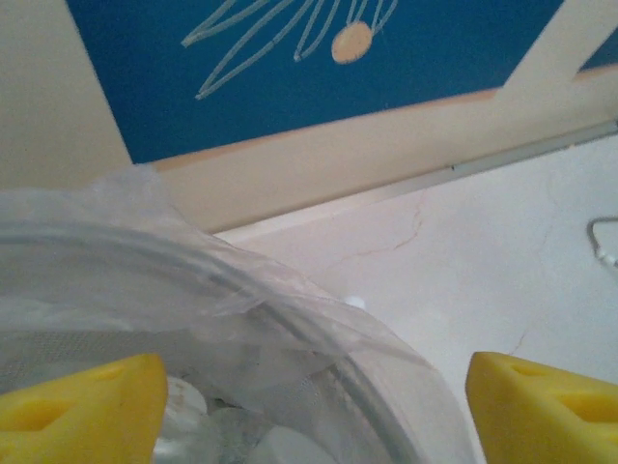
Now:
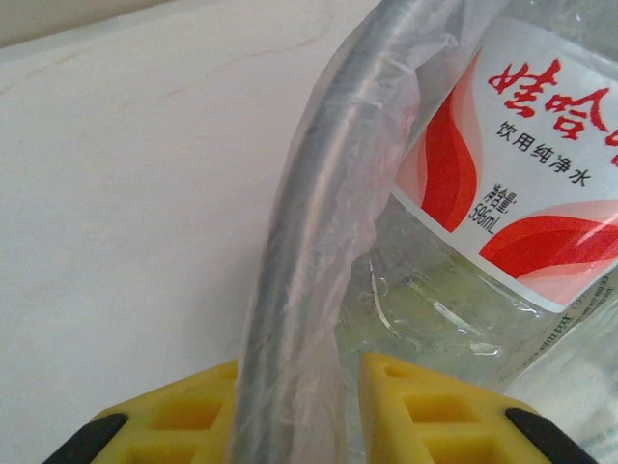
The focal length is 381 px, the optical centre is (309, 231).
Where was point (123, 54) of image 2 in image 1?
[263, 253]
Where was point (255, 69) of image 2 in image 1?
[362, 266]
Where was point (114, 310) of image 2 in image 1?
out of view
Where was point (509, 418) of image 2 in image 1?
on the gripper
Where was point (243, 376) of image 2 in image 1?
on the gripper
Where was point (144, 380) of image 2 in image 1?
out of view
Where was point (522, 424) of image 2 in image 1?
on the gripper
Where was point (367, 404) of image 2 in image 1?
on the gripper
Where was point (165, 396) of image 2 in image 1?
on the gripper
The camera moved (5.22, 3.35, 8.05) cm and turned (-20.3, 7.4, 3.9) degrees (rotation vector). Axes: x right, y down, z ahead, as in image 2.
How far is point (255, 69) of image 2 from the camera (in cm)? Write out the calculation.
Match in image 1: (362, 266)
Lens distortion: small
Corrected for the turn = (362, 266) rotated by (20.3, -7.4, -3.9) degrees = (310, 127)
Disparity in y = 127 - 69 = 58 px
Pixels from centre = 127 - 231 = -104 px
Depth = (focal length * move down - pixels from centre * move ahead) / disparity = (381 * 3.35 - (-104) * 8.05) / 58 = (1276.35 - (-837.2)) / 58 = 2113.55 / 58 = 36.4 cm
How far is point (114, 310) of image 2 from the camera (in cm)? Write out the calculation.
Match in image 1: out of view, so can't triangulate
Depth: about 29.5 cm
